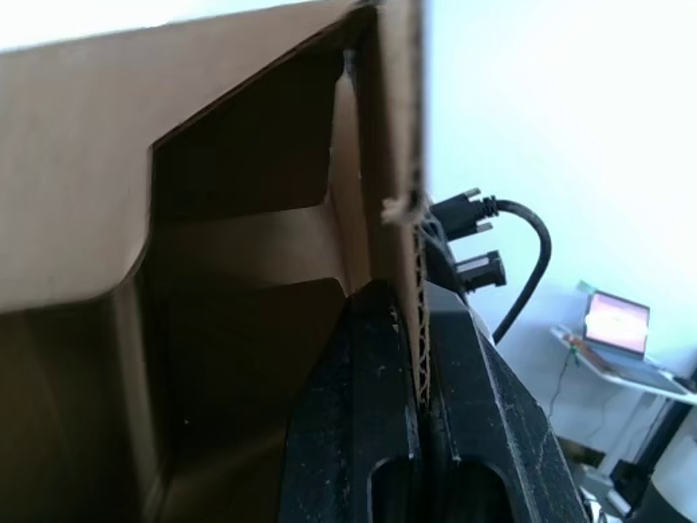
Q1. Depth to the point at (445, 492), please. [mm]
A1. It's roughly 61 mm from the lens.

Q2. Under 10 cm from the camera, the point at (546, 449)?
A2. yes

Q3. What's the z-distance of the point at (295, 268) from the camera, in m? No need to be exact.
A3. It's roughly 0.15 m from the lens.

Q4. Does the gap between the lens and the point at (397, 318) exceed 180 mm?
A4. no

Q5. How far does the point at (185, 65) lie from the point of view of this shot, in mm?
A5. 66 mm from the camera.

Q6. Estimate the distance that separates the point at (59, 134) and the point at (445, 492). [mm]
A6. 64 mm or so.

